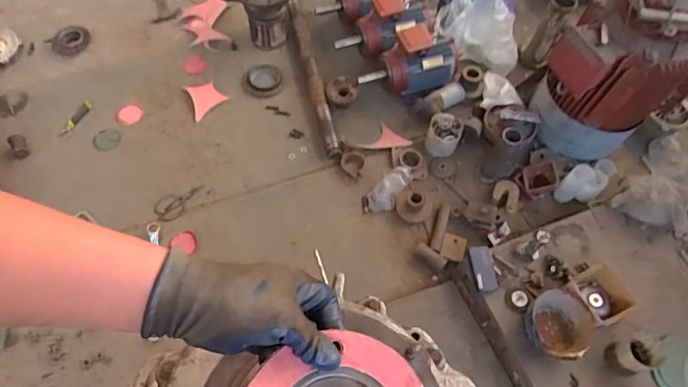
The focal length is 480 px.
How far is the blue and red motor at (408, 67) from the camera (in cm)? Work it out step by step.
Endpoints: (358, 83), (458, 56)
True size: about 38.7 cm
Apparent size = sqrt((458 - 358)^2 + (83 - 56)^2) = 104 px
Depth = focal length * true size / apparent size = 480 * 38.7 / 104 = 178.6 cm
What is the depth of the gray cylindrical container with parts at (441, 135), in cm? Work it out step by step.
Endpoints: (449, 113), (436, 157)
True size: about 16.3 cm
Apparent size = sqrt((449 - 436)^2 + (157 - 113)^2) = 46 px
Depth = focal length * true size / apparent size = 480 * 16.3 / 46 = 170.1 cm
